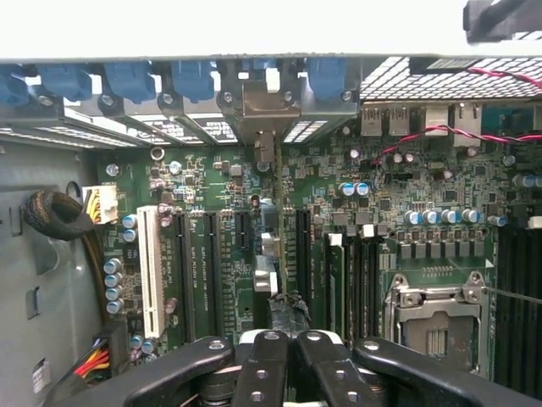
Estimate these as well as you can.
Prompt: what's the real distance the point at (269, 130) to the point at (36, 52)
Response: 96 mm

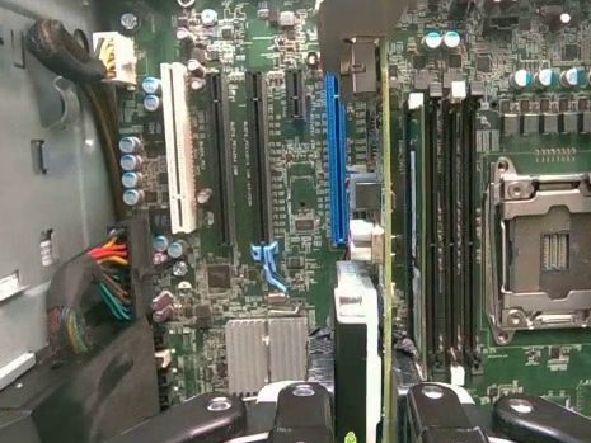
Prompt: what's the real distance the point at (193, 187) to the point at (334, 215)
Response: 76 mm

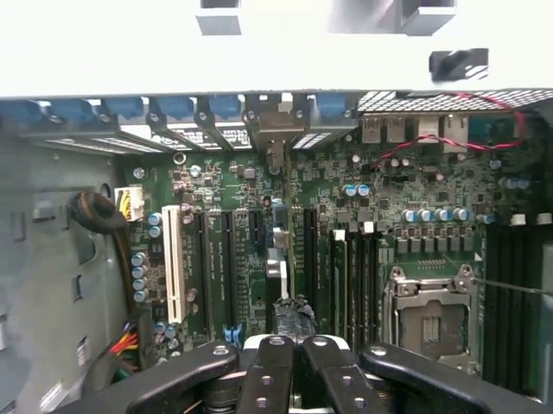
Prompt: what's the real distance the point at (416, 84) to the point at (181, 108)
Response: 85 mm

